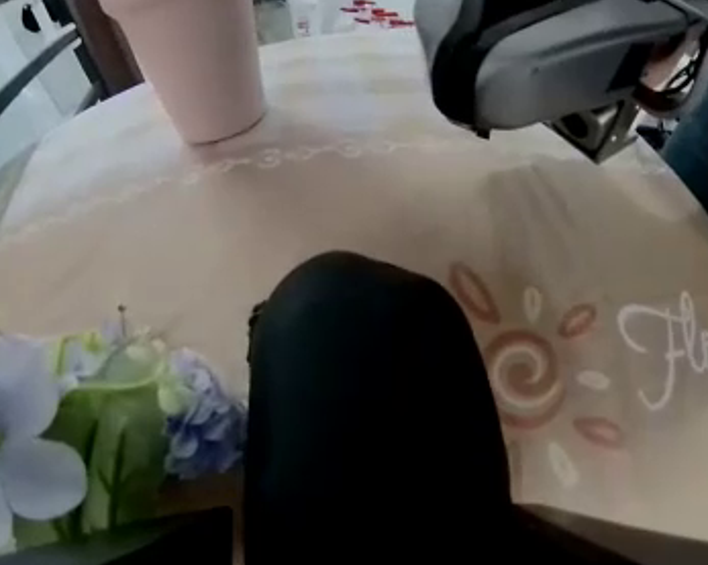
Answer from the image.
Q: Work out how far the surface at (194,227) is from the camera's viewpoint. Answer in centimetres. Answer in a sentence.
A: The surface at (194,227) sits 17.6 cm from the camera.
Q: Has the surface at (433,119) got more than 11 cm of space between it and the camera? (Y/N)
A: Y.
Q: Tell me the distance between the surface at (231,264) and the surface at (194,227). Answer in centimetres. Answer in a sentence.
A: A straight line from the surface at (231,264) to the surface at (194,227) would be 4.1 cm long.
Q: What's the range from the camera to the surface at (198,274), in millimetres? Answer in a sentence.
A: From where the picture was taken, the surface at (198,274) is about 157 mm away.
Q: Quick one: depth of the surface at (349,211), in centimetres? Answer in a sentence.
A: From where the picture was taken, the surface at (349,211) is about 18.0 cm away.
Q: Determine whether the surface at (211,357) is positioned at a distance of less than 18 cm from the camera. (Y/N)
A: Y.
